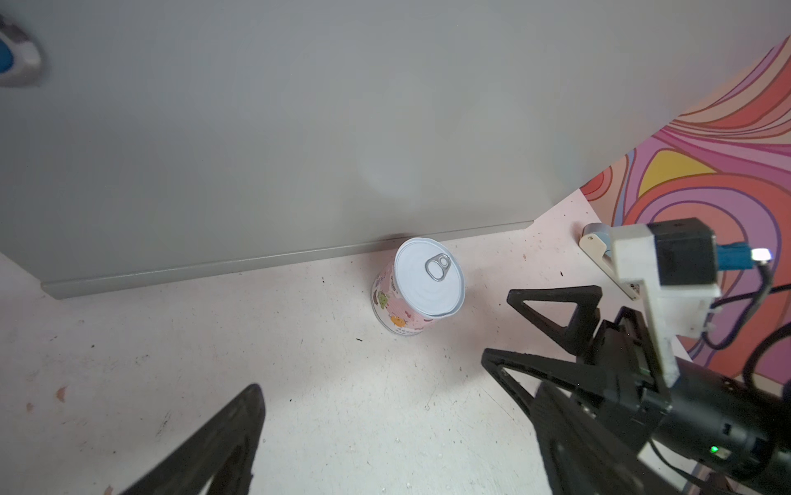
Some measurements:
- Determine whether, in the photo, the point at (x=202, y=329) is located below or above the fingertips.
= above
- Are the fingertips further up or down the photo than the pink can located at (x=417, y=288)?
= down
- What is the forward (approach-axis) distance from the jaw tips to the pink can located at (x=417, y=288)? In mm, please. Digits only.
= 141
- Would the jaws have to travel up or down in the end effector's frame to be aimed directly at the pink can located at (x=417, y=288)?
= down
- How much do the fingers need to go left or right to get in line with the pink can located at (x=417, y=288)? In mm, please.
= 20 right
